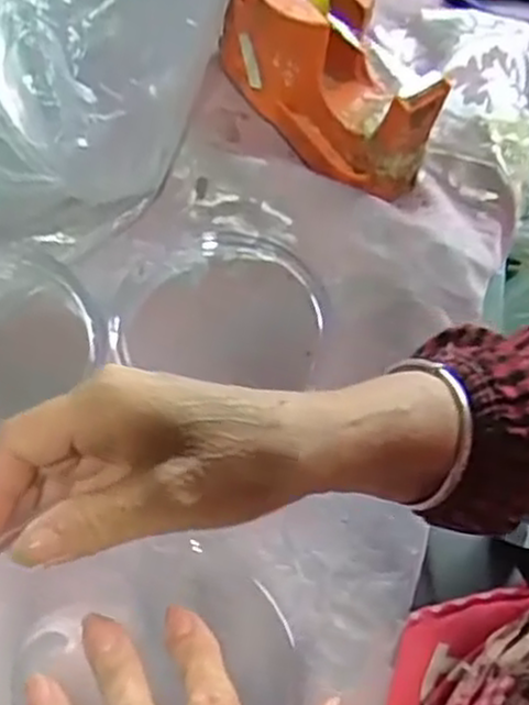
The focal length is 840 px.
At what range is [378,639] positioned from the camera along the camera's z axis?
1.378 ft

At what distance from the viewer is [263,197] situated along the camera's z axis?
1.789ft

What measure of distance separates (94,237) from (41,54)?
0.116m

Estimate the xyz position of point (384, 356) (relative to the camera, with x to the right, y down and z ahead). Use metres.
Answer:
(0.069, 0.004, 0.494)

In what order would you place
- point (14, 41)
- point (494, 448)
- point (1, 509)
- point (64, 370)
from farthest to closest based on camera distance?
1. point (64, 370)
2. point (14, 41)
3. point (494, 448)
4. point (1, 509)

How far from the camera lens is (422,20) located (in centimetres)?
64.4

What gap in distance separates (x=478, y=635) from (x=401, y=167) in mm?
287

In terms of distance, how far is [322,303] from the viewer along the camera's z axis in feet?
1.690

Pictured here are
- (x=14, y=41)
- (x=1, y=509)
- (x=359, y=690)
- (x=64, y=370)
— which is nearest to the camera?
(x=1, y=509)

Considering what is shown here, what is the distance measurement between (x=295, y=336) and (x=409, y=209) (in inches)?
4.63

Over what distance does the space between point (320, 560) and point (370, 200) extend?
228 mm

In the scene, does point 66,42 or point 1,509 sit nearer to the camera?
point 1,509

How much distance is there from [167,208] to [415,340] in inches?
7.13

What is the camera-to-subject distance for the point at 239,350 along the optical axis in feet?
1.646

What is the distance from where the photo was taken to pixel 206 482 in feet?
0.857

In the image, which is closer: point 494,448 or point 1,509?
point 1,509

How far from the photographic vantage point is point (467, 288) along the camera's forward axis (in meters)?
0.524

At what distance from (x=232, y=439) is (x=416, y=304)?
26.2 cm

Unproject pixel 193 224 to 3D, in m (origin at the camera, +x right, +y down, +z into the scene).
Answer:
(-0.046, -0.079, 0.544)

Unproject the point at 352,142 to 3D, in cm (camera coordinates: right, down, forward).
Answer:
(5.4, -12.8, 54.3)

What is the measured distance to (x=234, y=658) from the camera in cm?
41.4

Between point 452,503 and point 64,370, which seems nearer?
point 452,503

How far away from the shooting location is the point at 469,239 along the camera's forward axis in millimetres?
540
